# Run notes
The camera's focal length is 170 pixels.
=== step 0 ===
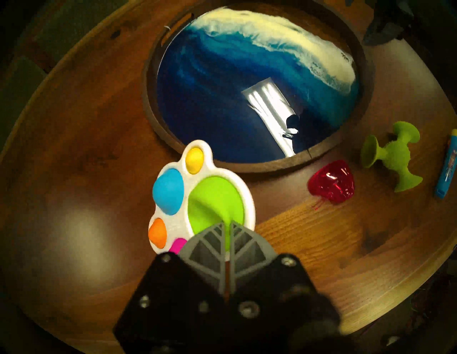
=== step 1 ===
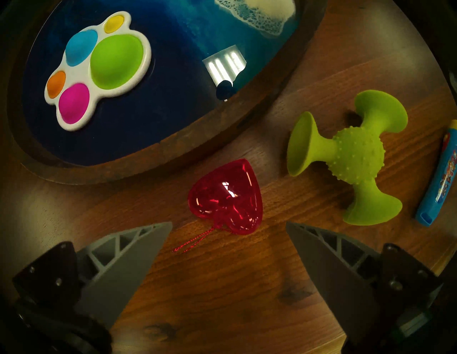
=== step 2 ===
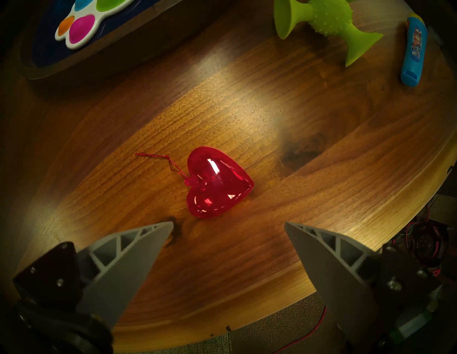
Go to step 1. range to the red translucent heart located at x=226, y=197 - 13.9 cm
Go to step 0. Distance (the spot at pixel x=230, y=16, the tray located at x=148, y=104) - 27.2 cm
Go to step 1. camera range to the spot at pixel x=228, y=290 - 16.5 cm
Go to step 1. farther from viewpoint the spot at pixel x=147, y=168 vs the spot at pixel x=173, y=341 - the spot at pixel x=173, y=341
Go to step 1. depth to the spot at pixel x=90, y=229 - 16.9 cm
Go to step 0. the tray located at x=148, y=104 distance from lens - 30.7 cm
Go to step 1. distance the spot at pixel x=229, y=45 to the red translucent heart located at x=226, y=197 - 13.8 cm
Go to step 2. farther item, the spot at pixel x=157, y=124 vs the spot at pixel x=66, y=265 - the spot at pixel x=157, y=124
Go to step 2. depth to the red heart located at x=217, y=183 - 16.1 cm
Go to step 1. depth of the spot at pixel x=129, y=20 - 14.3 cm
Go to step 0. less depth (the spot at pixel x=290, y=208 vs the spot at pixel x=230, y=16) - the spot at pixel x=290, y=208
